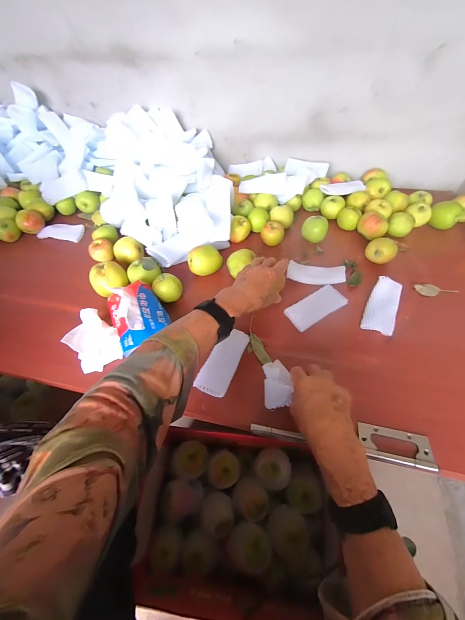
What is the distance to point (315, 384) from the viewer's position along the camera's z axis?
331 mm

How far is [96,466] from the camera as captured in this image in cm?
19.4

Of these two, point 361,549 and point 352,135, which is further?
point 352,135

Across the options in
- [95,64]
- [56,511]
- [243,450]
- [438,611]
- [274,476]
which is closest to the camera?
[56,511]

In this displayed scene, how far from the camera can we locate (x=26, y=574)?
5.56 inches

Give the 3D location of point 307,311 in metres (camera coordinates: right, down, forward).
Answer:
(0.148, 0.003, 0.499)

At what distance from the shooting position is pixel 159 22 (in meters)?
0.61

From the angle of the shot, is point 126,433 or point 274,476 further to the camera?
point 274,476

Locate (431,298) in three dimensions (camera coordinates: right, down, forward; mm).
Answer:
(414, -24, 530)

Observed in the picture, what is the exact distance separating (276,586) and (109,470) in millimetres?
468

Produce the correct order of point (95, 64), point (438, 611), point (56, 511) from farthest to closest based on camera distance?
point (95, 64)
point (438, 611)
point (56, 511)

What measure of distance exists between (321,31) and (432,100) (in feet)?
1.04

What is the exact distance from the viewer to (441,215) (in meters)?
0.63

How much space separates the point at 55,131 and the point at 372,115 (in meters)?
0.94

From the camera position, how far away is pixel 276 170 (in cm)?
81.0

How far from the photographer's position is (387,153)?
730 mm

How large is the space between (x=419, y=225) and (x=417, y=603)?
2.277 feet

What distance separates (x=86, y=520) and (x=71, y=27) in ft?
3.45

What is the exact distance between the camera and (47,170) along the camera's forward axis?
795 millimetres

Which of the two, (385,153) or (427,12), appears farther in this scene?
(385,153)

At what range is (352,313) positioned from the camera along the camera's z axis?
504 mm

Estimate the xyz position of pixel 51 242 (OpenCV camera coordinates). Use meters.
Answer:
(-0.493, -0.185, 0.694)

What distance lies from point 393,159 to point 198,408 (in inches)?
33.64
